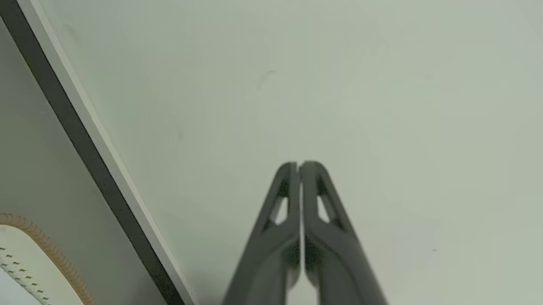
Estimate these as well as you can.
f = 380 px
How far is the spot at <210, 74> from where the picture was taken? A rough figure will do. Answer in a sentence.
It's about 0.59 m away.
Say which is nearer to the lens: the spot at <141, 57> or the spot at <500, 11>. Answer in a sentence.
The spot at <500, 11> is closest.
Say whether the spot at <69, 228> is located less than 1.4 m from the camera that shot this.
yep
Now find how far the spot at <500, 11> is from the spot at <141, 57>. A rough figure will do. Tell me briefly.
0.52 m or so.
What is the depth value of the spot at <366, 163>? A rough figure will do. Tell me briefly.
0.63 m, roughly.
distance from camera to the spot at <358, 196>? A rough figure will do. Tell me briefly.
Approximately 0.67 m.
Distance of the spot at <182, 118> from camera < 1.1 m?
yep
